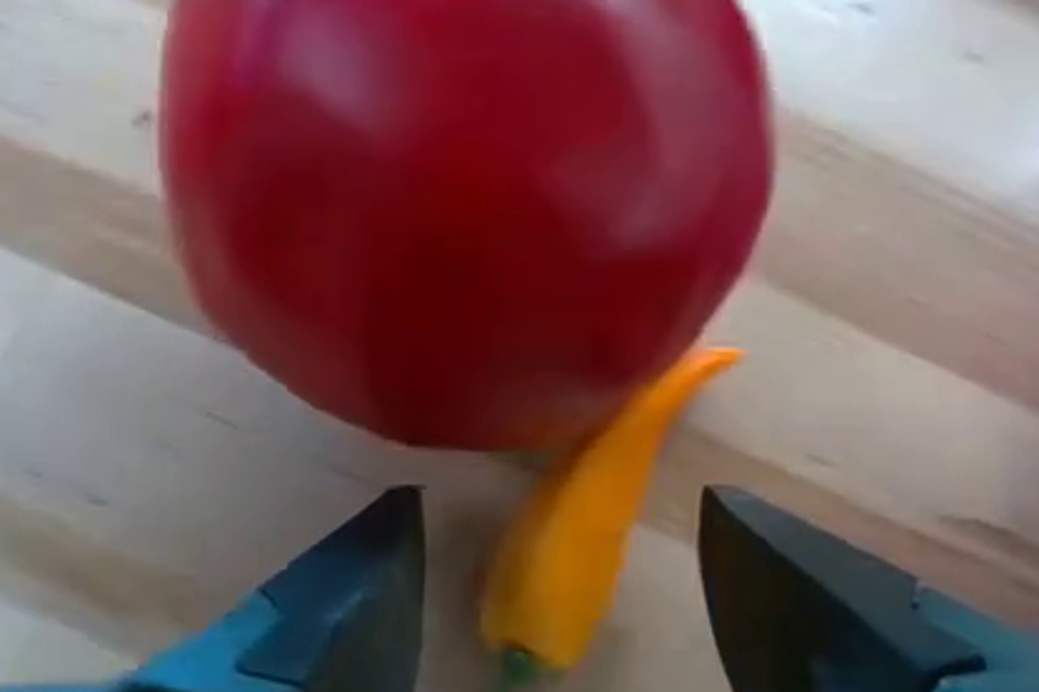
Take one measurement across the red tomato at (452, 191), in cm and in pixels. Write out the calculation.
True size ≈ 5.9 cm
Edges: (166, 191), (770, 191)
Size in pixels = 770 - 166 = 604 px
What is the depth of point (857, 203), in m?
0.137
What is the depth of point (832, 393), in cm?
13.1
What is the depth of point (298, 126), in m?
0.069
